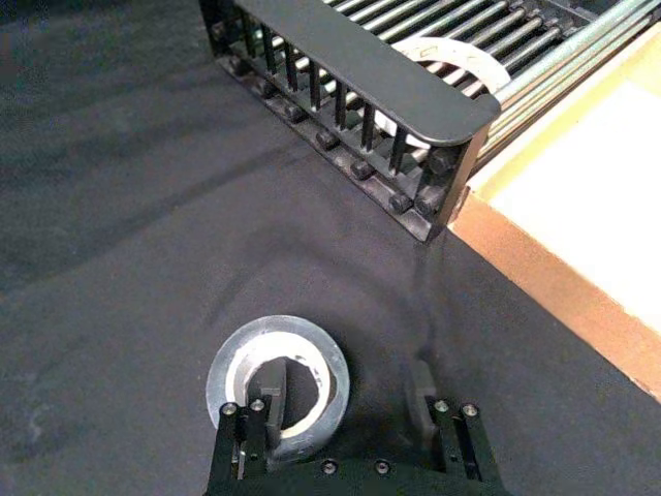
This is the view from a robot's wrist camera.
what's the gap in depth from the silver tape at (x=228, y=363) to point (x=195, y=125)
About 86 millimetres

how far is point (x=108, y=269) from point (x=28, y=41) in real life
About 229 millimetres

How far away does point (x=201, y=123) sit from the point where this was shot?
About 269 millimetres

